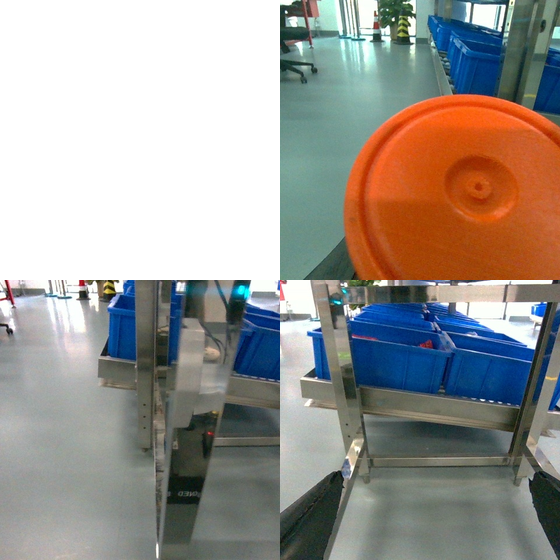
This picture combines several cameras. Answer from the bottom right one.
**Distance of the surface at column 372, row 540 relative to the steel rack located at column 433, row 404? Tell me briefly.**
Close to 19.0 inches.

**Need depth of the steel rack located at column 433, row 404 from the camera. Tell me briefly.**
I'd estimate 33.3 inches.

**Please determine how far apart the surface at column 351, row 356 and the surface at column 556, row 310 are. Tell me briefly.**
22.0 inches

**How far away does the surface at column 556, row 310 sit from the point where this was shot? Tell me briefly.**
Estimated at 24.8 inches.

